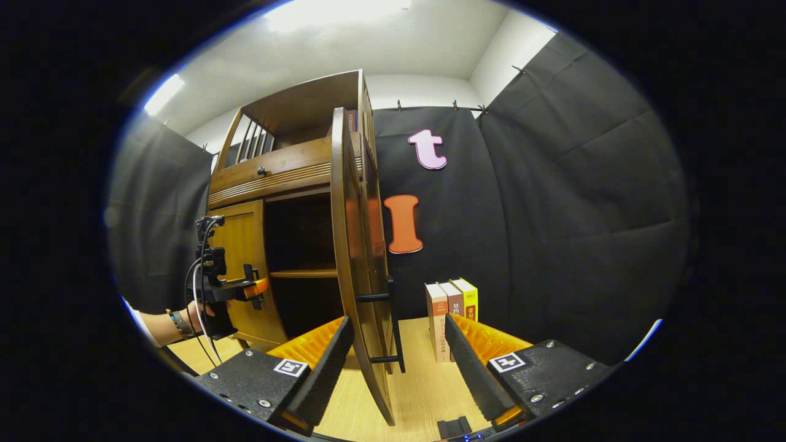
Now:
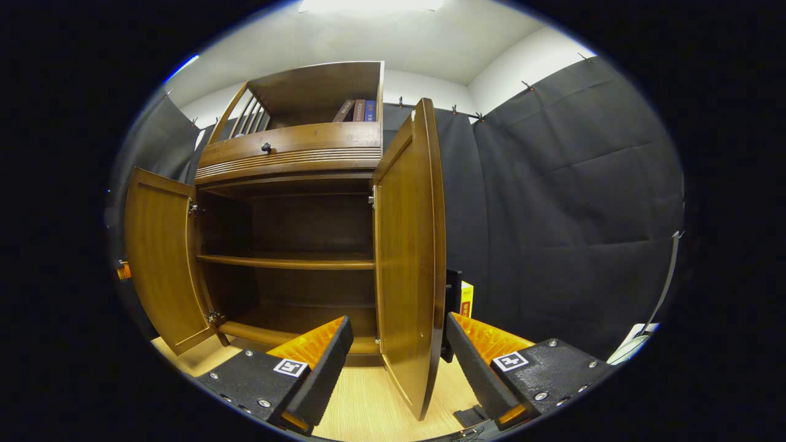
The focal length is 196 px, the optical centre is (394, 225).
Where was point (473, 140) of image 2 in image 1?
[479, 133]
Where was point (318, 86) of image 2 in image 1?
[310, 103]
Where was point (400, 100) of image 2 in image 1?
[398, 104]
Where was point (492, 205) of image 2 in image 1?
[508, 199]
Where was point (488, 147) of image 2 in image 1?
[496, 138]
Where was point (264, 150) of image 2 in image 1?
[260, 173]
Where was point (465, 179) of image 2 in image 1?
[476, 175]
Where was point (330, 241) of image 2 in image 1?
hidden
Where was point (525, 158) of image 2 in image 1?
[533, 145]
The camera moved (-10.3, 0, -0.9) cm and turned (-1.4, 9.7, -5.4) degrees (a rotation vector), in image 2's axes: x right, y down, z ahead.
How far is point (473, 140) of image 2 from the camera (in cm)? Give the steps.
Match in image 1: (479, 133)
Lens distortion: too large to triangulate
Depth by eye ≈ 110.8 cm
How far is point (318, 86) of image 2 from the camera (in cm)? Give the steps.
Match in image 1: (310, 103)
Lens distortion: too large to triangulate
Depth by eye ≈ 61.0 cm
